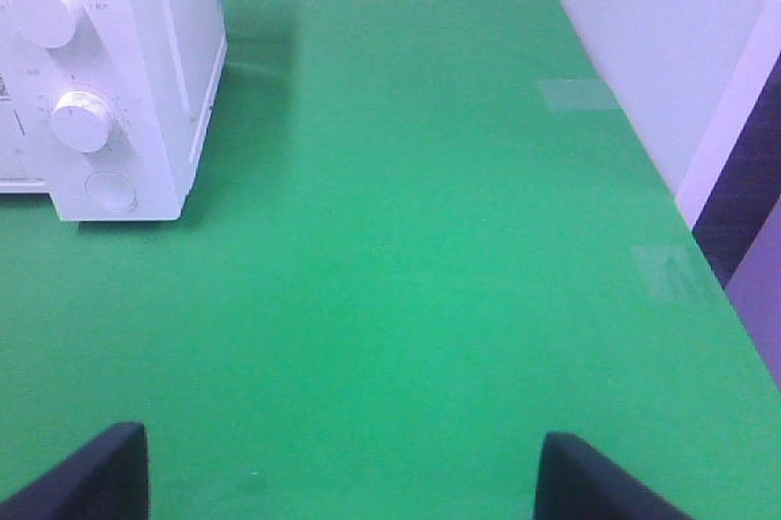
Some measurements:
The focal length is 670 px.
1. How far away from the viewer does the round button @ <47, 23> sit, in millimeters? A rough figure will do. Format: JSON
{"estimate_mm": 387}
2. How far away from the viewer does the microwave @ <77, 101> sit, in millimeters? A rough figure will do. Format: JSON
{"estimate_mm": 427}
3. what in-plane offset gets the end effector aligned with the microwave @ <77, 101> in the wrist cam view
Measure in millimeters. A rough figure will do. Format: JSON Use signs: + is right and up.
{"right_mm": -164, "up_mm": 36}
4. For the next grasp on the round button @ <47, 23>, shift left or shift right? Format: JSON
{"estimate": "left"}
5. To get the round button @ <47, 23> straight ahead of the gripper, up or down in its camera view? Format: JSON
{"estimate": "up"}
